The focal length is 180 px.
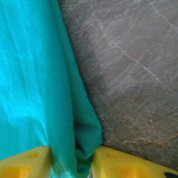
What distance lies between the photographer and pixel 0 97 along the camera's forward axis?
115mm

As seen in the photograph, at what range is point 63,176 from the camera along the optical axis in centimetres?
8.6

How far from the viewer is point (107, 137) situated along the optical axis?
0.089m

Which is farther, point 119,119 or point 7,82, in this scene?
point 7,82

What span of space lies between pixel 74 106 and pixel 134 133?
0.029 m

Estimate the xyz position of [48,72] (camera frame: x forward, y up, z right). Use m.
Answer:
(0.085, 0.008, -0.020)

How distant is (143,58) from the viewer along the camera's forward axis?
7.2cm

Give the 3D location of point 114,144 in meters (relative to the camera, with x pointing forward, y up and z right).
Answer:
(0.088, -0.026, 0.012)

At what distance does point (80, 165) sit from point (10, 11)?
88mm

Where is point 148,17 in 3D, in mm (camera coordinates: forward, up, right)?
(68, 26, 22)

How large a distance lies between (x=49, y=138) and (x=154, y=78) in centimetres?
5.4

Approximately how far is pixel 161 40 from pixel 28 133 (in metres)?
0.086

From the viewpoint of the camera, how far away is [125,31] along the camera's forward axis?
7.4cm

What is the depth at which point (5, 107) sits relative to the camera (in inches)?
4.49

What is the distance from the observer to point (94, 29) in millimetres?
80

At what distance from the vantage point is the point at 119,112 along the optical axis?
0.272 feet

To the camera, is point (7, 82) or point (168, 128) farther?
point (7, 82)

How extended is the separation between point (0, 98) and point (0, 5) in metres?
0.057

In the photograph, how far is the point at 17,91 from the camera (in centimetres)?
10.4

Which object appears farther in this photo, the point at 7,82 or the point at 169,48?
the point at 7,82

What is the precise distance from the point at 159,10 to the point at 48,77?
2.09 inches
